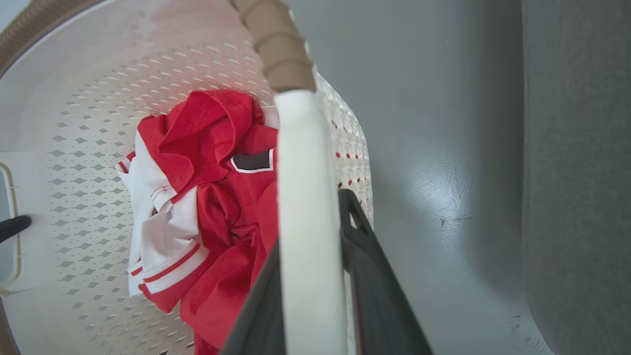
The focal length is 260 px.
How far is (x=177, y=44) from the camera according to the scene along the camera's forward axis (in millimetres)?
164

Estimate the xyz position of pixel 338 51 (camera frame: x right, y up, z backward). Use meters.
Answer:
(0.028, 0.154, -0.307)

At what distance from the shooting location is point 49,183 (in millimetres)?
195

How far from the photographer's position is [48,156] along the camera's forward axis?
192 millimetres

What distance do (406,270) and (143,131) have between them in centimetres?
34.0

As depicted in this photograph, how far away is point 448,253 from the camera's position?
1.084ft

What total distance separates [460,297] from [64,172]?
43.9 centimetres

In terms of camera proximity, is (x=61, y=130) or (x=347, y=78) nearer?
(x=61, y=130)

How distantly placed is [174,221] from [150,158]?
52 millimetres

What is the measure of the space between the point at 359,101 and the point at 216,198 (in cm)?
22.3

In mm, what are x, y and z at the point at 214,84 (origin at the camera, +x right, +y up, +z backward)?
(-79, 73, -197)

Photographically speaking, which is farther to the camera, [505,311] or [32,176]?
[505,311]

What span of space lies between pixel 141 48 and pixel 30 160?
0.410 feet

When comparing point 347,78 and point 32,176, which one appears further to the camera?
point 347,78

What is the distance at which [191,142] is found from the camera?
0.20 m

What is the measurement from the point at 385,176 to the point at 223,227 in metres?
0.22

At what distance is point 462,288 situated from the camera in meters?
0.32

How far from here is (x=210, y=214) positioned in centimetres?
18.8

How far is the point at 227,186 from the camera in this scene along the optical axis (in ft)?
0.64

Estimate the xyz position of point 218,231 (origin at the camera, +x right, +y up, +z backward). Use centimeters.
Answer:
(-7.2, -4.0, -18.9)

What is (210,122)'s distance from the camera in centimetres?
19.3
